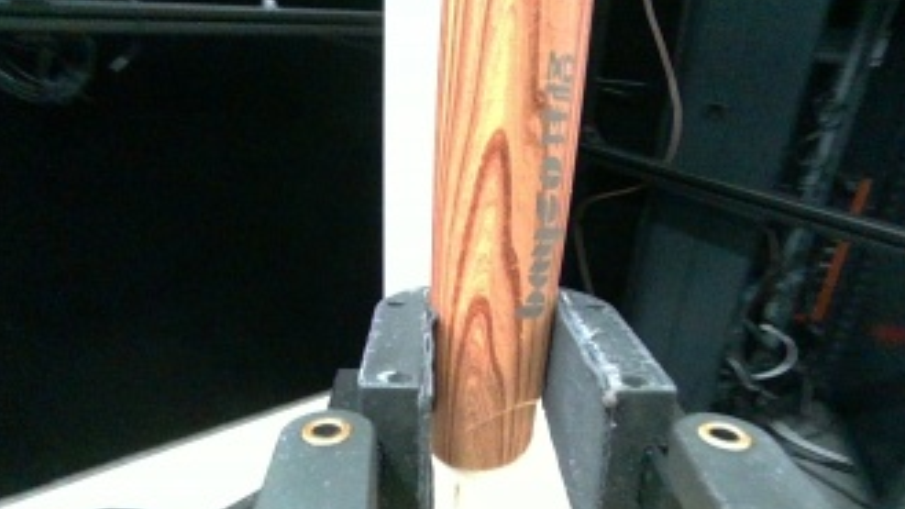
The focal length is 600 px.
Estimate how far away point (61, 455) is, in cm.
108.4
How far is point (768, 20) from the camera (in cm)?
107.2
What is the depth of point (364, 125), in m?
1.174
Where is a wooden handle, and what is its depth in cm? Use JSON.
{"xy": [515, 26], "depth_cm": 8.1}
